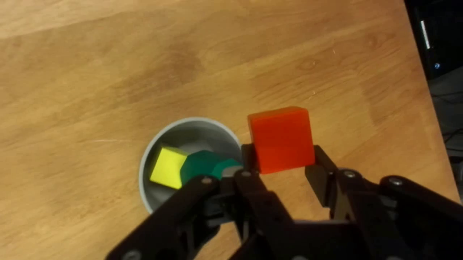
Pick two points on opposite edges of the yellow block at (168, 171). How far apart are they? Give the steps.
Real size: about 3.2 cm
Opposite edges: (164, 185), (176, 149)
Size in the image = sqrt((176 - 164)^2 + (185 - 149)^2) = 38 px
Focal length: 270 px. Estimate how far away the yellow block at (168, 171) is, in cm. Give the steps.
Depth = focal length * real size / size in the image = 270 * 3.2 / 38 = 22.7 cm
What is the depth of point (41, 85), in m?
0.210
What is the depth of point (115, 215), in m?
0.230
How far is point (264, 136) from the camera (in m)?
0.149
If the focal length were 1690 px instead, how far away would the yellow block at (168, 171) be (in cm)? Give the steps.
Depth = focal length * real size / size in the image = 1690 * 3.2 / 38 = 142.3 cm
